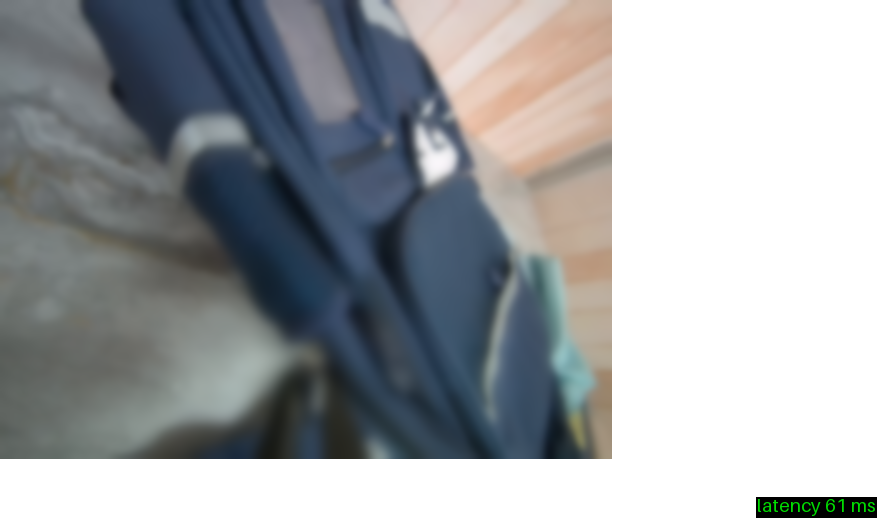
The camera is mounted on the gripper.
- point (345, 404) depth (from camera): 7.3 centimetres
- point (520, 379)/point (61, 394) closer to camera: point (61, 394)
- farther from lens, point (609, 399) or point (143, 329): point (609, 399)
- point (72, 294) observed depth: 13.0 centimetres
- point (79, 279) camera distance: 13.3 centimetres
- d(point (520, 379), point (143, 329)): 24.1 centimetres
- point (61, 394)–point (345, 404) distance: 13.3 centimetres
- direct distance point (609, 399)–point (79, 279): 91.2 centimetres
